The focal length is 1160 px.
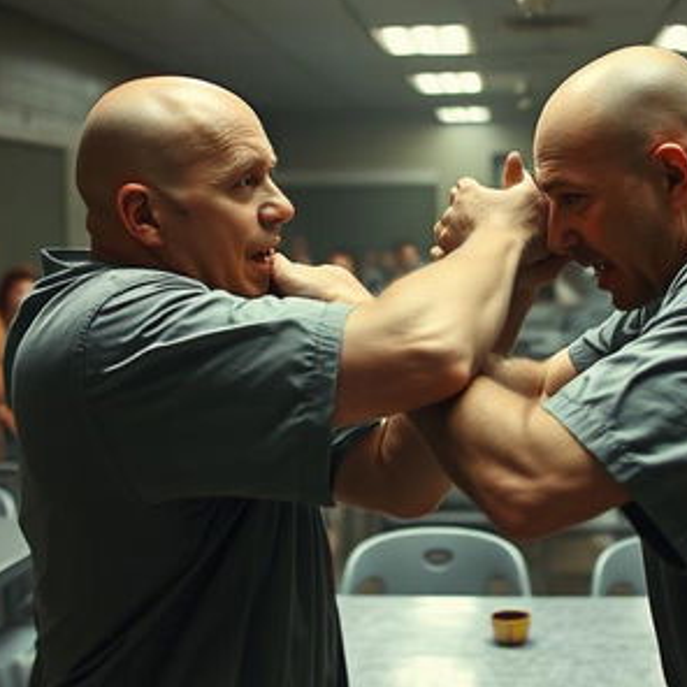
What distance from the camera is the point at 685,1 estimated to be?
23.9ft

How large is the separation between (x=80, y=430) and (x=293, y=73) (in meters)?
9.59

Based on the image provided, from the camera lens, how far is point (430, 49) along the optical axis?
30.2 feet

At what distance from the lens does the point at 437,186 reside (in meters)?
13.9

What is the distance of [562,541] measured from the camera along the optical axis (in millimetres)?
5733

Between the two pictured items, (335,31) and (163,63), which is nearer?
(335,31)

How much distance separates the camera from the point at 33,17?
8107 millimetres

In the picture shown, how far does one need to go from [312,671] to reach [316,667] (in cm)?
1

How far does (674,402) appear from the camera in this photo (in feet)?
3.64

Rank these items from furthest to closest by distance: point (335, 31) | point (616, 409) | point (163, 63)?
point (163, 63) → point (335, 31) → point (616, 409)

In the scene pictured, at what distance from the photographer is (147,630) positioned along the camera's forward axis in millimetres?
1374

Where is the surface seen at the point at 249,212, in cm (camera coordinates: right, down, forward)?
(-12, -16, 148)

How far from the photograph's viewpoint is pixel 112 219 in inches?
58.9

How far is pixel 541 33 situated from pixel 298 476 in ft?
25.0

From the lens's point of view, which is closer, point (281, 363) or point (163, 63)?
point (281, 363)

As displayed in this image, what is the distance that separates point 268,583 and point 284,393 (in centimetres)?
32

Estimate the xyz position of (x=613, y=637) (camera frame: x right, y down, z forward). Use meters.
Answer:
(0.59, 0.64, 2.46)

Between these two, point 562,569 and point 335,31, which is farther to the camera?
point 335,31

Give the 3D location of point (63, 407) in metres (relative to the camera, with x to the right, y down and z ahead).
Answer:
(-0.31, 0.07, 1.32)

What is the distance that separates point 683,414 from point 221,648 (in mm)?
619

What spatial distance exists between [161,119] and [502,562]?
1.94m

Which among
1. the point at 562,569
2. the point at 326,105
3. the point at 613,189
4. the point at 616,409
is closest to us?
the point at 616,409

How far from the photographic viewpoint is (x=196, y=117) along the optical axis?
4.74 ft
